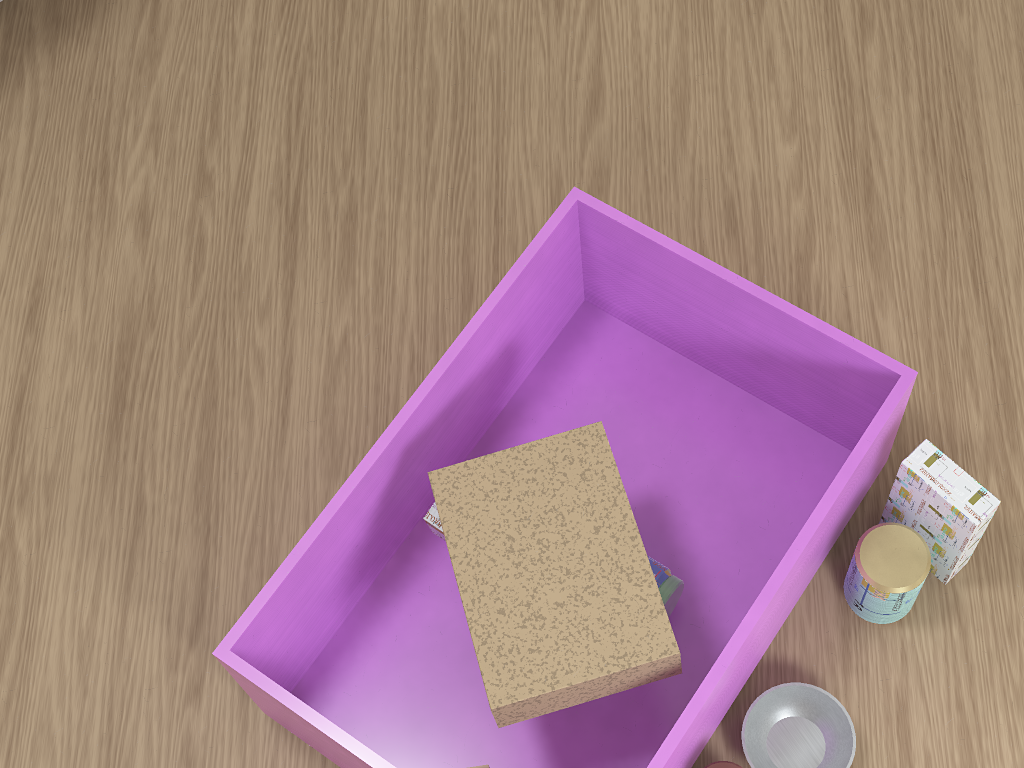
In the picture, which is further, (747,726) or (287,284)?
(287,284)

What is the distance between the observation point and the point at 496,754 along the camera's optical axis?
1.61m

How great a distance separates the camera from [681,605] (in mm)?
1669

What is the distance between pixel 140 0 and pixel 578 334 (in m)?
0.77

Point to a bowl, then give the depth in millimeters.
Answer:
(798, 729), 1602 millimeters

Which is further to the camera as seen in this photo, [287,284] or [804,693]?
[287,284]

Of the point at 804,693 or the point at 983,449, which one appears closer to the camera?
the point at 804,693

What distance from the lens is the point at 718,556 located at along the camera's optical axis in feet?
5.54

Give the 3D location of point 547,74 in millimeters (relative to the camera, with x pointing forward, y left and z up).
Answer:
(1985, -45, 388)

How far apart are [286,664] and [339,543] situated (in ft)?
0.48

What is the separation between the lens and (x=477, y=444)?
1768 millimetres

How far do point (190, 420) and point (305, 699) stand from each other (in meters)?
0.36

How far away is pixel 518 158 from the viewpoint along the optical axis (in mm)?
1934

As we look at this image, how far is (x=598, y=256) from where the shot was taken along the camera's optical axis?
1721 millimetres

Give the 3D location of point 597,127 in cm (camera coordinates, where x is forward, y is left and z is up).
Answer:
(194.4, -10.5, 31.5)

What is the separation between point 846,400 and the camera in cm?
164.0

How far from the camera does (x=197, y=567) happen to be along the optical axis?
173.3 centimetres

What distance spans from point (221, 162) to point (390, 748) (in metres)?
0.77
